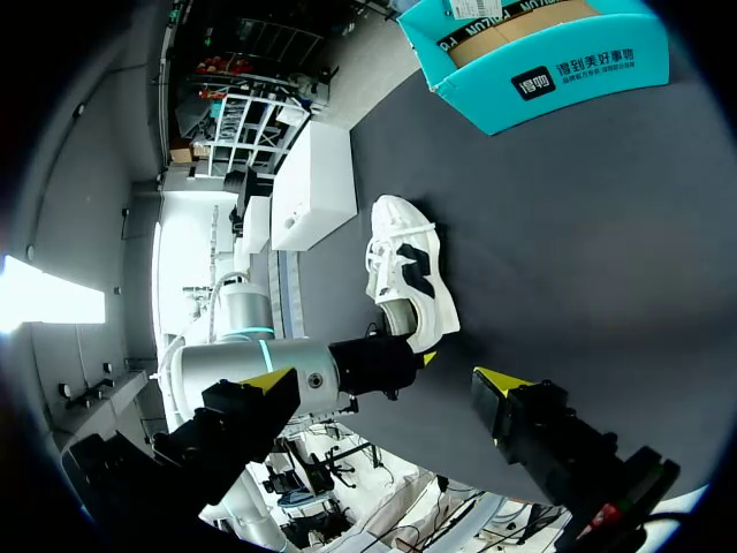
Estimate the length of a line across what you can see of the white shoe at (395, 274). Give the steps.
Real size: about 12.4 cm
Endpoints: (368, 282), (438, 264)
Apparent size = sqrt((438 - 368)^2 + (282 - 264)^2) = 72 px
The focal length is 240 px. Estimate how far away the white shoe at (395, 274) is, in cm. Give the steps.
Distance from the camera = focal length * real size / apparent size = 240 * 12.4 / 72 = 41.3 cm
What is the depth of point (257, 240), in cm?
149.6
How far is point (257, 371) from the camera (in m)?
0.21
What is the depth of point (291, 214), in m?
0.85
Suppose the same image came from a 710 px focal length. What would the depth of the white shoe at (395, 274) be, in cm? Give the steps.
Distance from the camera = focal length * real size / apparent size = 710 * 12.4 / 72 = 122.3 cm
